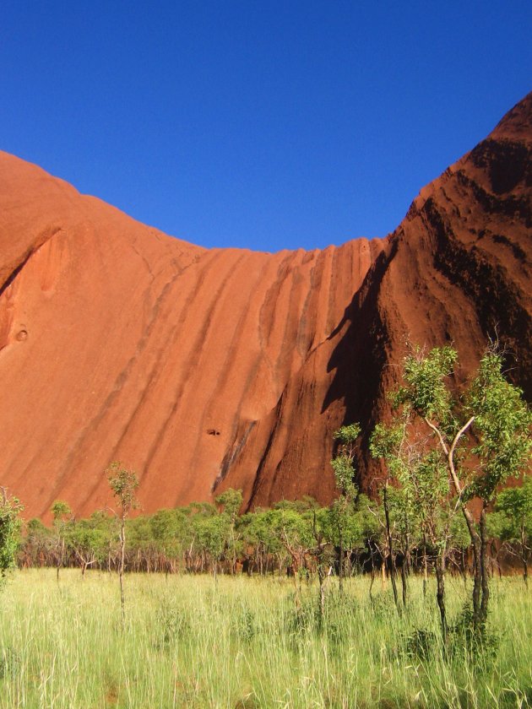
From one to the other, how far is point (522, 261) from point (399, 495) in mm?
32726

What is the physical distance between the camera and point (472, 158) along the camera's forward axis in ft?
179

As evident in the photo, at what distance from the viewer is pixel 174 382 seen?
68.7 m

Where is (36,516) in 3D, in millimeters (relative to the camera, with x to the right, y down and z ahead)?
(-23879, 16843, 55688)

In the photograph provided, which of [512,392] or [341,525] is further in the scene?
[341,525]

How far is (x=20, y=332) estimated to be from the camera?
71.6 metres

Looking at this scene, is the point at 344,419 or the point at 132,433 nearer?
the point at 344,419

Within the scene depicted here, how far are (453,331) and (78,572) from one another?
1378 inches

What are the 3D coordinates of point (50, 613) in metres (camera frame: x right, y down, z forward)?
(-4.51, 5.40, 11.16)

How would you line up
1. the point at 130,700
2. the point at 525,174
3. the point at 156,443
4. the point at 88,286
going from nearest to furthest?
1. the point at 130,700
2. the point at 525,174
3. the point at 156,443
4. the point at 88,286

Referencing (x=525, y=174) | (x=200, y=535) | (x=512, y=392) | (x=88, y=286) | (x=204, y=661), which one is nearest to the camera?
(x=204, y=661)

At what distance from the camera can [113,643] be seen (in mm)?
10578

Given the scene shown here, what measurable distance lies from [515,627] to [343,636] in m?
3.12

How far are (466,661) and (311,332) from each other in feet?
224

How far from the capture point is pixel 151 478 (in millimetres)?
58812

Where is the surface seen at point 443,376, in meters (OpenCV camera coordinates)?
(3.66, 0.44, 11.02)

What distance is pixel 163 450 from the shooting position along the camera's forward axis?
201ft

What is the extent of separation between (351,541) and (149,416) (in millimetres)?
40165

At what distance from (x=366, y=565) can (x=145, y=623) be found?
94.2 ft

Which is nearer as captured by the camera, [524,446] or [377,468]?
[524,446]

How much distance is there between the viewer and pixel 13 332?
7138 centimetres

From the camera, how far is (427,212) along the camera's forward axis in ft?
180

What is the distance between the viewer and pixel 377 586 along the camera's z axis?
1001 inches
